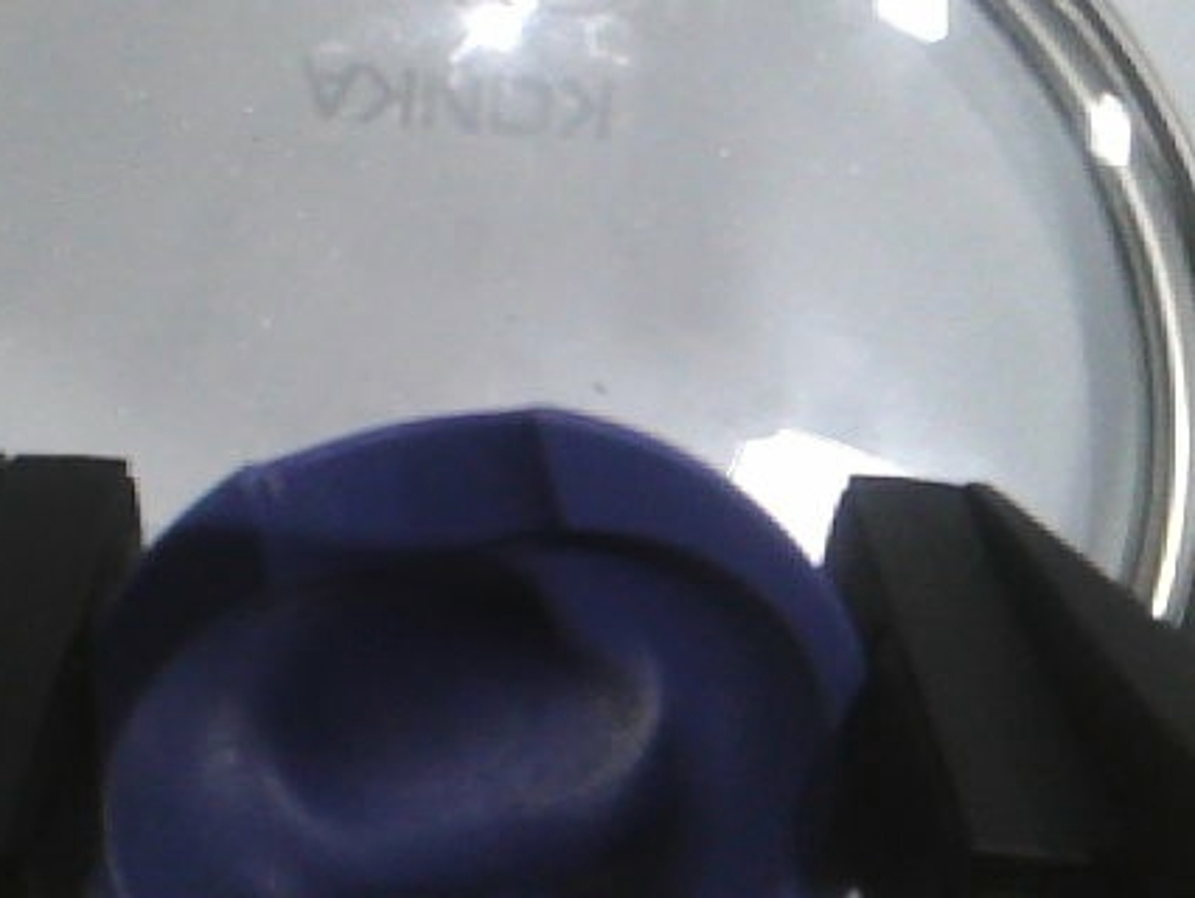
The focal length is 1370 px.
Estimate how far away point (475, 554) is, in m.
0.096
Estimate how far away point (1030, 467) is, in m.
0.162
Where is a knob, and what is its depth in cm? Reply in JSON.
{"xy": [481, 691], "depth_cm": 9.8}
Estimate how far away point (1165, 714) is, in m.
0.076
